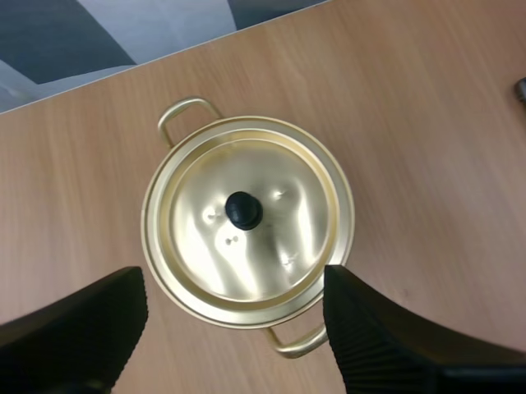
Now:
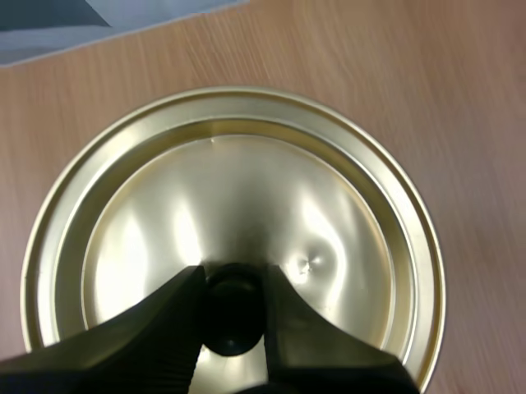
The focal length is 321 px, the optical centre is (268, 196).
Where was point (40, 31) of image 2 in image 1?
[88, 72]
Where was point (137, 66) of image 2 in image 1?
[159, 83]
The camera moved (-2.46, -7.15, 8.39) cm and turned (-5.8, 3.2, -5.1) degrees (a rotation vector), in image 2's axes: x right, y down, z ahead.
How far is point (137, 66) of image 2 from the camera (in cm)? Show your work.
In image 1: (159, 83)
Lens distortion: small
Without the rotation = (159, 83) rotated by (5.8, -3.2, 5.1) degrees = (146, 31)
Parallax in y = 31 - 66 = -35 px
Pixels from centre = 31 - 196 = -165 px
Depth = (focal length * move down - pixels from centre * move ahead) / parallax = (321 * (-7.15) - (-165) * 8.39) / (-35) = (-2295.15 - (-1384.35)) / (-35) = -910.8 / (-35) = 26.0 cm
